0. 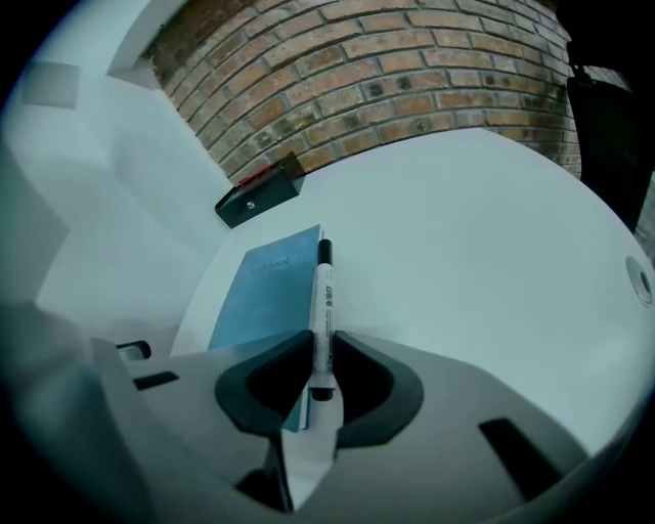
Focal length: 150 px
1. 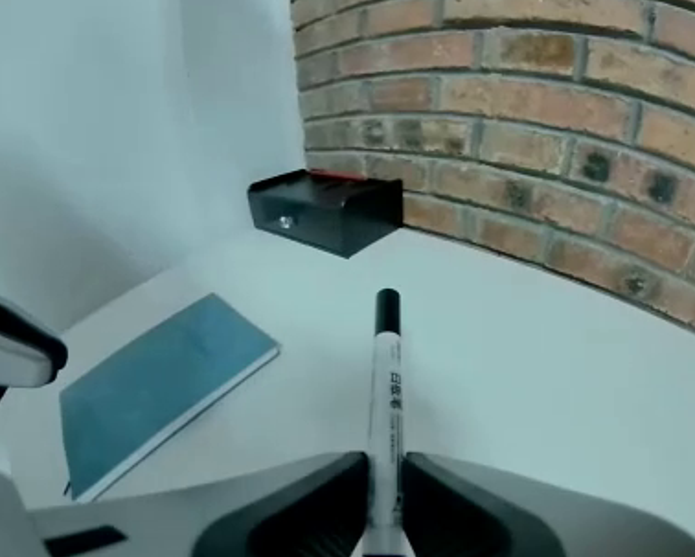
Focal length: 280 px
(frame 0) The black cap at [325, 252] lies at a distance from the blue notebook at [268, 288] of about 79 millimetres.
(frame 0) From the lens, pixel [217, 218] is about 398 millimetres away.
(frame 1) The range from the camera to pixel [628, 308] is 241 millimetres.
